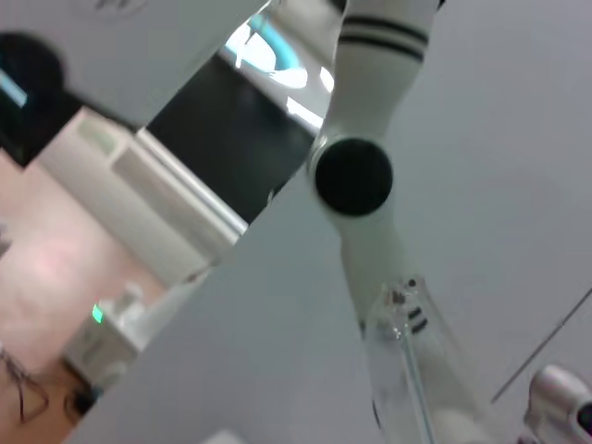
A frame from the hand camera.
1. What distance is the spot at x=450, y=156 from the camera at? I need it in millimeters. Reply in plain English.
Depth: 731 mm.
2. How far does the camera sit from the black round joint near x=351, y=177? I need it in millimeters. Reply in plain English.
Approximately 375 mm.
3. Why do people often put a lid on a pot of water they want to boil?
The lid traps heat, so the water boils sooner.
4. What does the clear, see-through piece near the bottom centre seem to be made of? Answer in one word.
Plastic
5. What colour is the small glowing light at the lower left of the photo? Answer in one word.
Green
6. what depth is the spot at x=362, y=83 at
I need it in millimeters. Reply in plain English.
380 mm.
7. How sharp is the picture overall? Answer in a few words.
Blurry and out of focus
